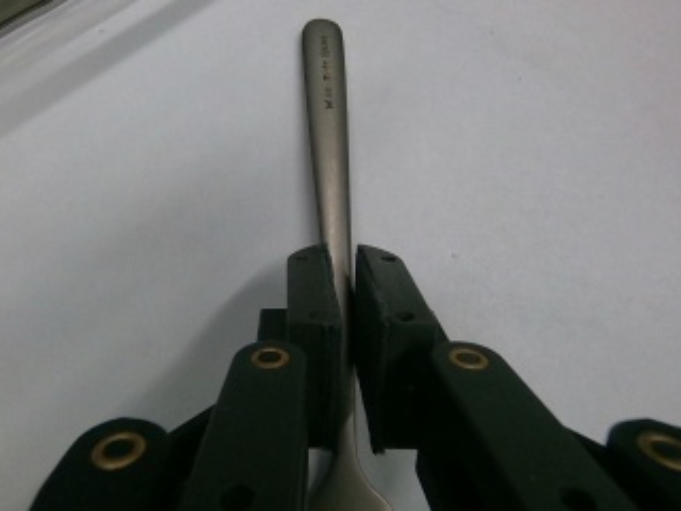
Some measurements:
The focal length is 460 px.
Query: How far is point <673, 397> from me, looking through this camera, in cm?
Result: 11.7 centimeters
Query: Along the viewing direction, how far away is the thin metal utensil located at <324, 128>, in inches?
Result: 5.1 inches
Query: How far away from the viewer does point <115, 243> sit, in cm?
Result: 11.1 centimeters
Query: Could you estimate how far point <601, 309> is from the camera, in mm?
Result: 124 millimeters
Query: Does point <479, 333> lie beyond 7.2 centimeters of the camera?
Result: Yes
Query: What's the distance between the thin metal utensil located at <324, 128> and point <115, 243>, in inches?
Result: 2.5 inches
